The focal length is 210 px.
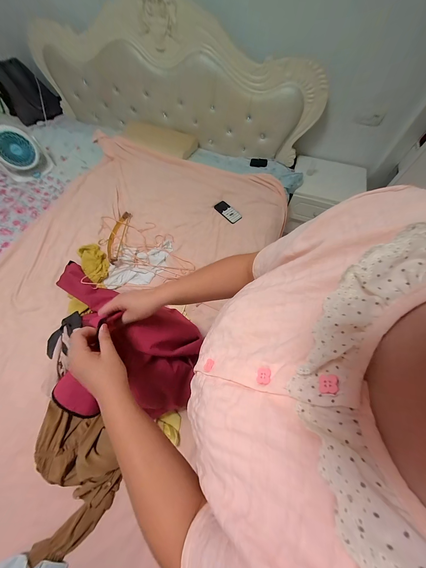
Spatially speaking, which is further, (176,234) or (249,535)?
(176,234)

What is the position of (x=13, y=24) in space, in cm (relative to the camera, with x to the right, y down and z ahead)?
(-105.1, -137.2, 109.9)

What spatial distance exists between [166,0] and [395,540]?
161.9 cm

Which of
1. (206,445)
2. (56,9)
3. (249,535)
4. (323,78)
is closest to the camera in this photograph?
(249,535)

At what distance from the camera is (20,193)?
108.1 centimetres

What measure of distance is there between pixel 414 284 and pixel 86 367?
1.215ft

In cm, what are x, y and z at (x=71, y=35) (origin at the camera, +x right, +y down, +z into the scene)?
(-73.9, -129.5, 108.5)

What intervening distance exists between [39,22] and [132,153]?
0.760 m

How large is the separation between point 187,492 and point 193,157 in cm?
138.5

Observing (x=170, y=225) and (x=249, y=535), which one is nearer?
(x=249, y=535)

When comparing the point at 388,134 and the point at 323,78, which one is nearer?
the point at 323,78

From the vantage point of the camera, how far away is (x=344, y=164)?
128.6cm

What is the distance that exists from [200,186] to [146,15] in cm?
76.2

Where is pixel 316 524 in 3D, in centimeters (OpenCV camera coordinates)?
(6.6, 15.4, 13.3)

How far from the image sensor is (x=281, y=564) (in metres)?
0.135

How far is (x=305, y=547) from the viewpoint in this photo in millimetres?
134

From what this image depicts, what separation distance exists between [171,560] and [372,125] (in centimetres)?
169.4

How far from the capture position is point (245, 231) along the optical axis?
3.588 ft

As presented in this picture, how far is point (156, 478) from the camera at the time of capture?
253 mm

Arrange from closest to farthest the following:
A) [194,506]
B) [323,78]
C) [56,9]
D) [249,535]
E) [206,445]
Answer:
[249,535] < [206,445] < [194,506] < [323,78] < [56,9]

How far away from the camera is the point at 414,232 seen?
0.154 metres

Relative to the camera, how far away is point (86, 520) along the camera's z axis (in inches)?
22.82

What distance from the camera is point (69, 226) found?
0.969 meters
